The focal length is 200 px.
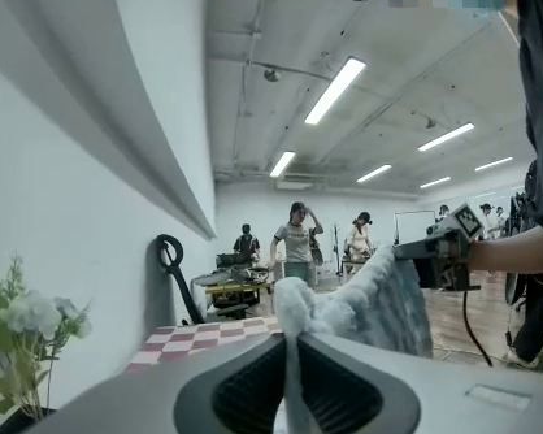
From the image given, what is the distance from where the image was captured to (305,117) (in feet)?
8.91

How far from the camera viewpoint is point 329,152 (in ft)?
15.04

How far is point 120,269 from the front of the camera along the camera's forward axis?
1.832ft

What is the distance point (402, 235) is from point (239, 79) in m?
4.88

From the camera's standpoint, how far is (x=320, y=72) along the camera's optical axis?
85.10 inches

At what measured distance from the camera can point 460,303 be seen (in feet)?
6.33

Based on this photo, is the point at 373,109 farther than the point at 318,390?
Yes

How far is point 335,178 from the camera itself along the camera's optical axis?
5414 millimetres

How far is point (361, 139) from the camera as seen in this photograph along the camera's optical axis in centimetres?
400.8

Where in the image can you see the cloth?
[295,309]

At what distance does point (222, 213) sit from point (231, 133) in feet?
7.56

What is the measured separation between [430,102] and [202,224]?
4.32 metres

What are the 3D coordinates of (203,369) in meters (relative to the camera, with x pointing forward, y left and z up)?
(0.062, 0.028, -0.059)

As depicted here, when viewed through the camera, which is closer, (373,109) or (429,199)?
(373,109)

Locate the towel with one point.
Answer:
(373,302)

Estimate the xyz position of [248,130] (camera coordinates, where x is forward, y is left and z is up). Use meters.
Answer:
(3.570, 0.435, 1.625)

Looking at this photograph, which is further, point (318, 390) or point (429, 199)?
point (429, 199)

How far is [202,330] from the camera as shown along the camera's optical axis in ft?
2.12

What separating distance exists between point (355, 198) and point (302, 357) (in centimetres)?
612.7
